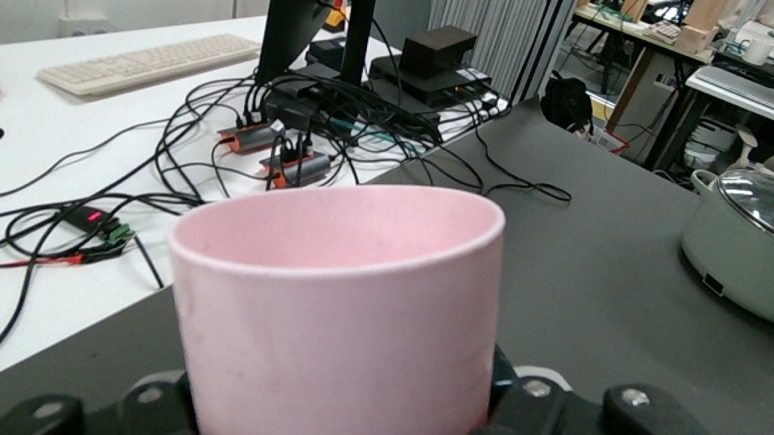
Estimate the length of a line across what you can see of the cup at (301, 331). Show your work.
Real span ≈ 6.2 cm
Edge pixels: (180, 331), (495, 331)
Span in the image = 495 - 180 = 315 px
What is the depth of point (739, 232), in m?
0.756
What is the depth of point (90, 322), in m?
0.516
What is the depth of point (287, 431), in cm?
8.9
